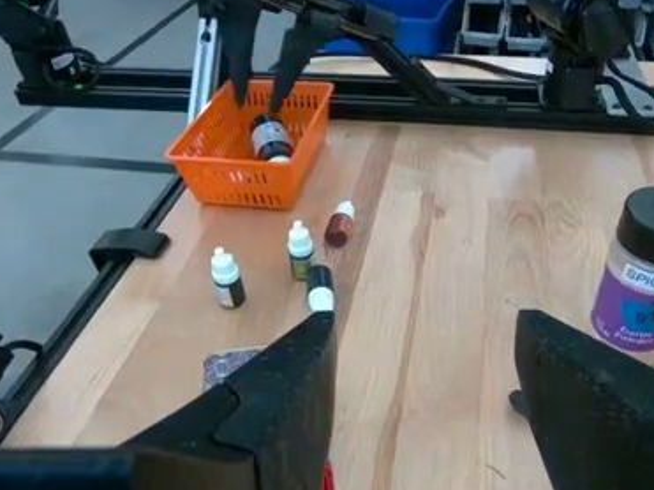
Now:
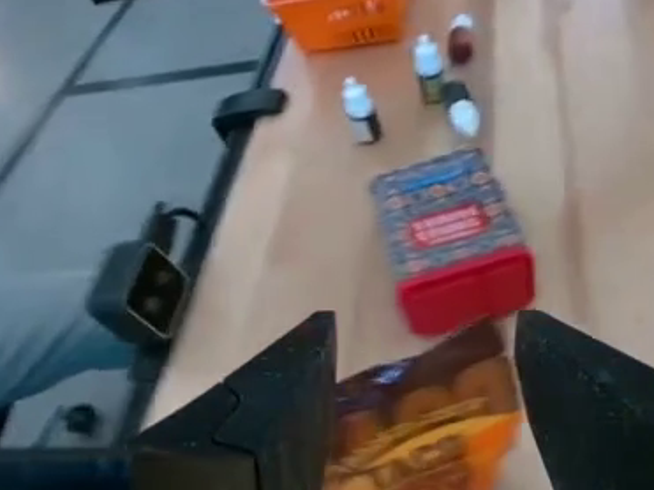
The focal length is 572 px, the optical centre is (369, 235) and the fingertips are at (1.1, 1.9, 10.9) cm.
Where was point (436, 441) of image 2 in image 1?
out of view
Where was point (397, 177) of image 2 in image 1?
[228, 360]
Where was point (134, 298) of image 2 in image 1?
out of view
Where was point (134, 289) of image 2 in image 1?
out of view
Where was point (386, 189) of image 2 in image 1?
[216, 370]
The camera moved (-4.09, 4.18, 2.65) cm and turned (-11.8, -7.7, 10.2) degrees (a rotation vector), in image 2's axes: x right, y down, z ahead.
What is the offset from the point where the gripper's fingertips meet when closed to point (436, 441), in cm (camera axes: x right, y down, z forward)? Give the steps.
In image 1: out of view, so can't triangulate
Depth by eye ≈ 16.5 cm
Right of the camera = (x - centre x) × depth / focal length = (436 - 369) × 16.5 / 572 = 1.9 cm
Down from the camera = (y - centre y) × depth / focal length = (441 - 235) × 16.5 / 572 = 5.9 cm
From the fingertips = (right, down, depth) - fingertips = (1.9, 5.9, 16.5) - (1.1, 1.9, 10.9) = (0.8, 4.0, 5.6) cm
Between the fingers? no
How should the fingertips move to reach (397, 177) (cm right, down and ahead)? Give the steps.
In image 1: (228, 360)
Lens distortion: small
Corrected for the turn = (228, 360) rotated by (11.8, 7.7, -10.2) degrees = (323, 254)
Disparity in y = 254 - 177 = 77 px
Pixels from centre = 254 - 235 = 19 px
Depth = (focal length × move down - pixels from centre × move ahead) / disparity = (572 × 4.18 - 19 × 2.65) / 77 = (2390.96 - 50.35) / 77 = 2340.61 / 77 = 30.4 cm
Right of the camera = (x - centre x) × depth / focal length = (397 - 369) × 30.4 / 572 = 1.5 cm
Down from the camera = (y - centre y) × depth / focal length = (177 - 235) × 30.4 / 572 = -3.1 cm
From the fingertips = (right, down, depth) - fingertips = (1.5, -3.1, 30.4) - (1.1, 1.9, 10.9) = (0.4, -5.0, 19.5) cm
Between the fingers? no
